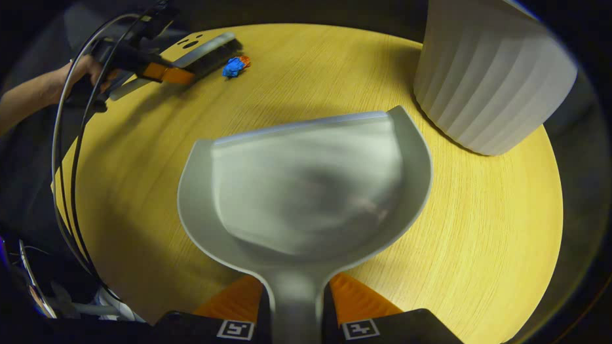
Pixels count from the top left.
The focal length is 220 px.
<question>Length of the straight line joining the blue scrap seen at (233,68) and point (396,60) in mm?</question>
<answer>Just about 279 millimetres.</answer>
<question>Length of the straight line joining point (411,35) and the dustpan seen at (308,185) in mm?</question>
<answer>Just about 498 millimetres.</answer>
<question>Length of the straight line joining point (223,152) and the broom seen at (210,54) in mm?</question>
<answer>Just about 249 millimetres.</answer>
<question>Length of the straight line joining point (196,92) and point (211,131) in mm?</question>
<answer>Just about 116 millimetres.</answer>
<question>Length of the straight line joining point (369,206) and point (376,161) in mm?</question>
<answer>Just about 42 millimetres.</answer>
<question>From the camera's point of view, is the dustpan seen at (308,185) or the blue scrap seen at (233,68) farther away?</question>
<answer>Farther: the blue scrap</answer>
<question>How far is the broom seen at (210,54) from me, looking through this camera in mm?</question>
<answer>It's roughly 283 millimetres from the lens.</answer>
<question>Give me the depth of point (196,92). Use mm.</question>
<answer>286 millimetres, roughly.</answer>
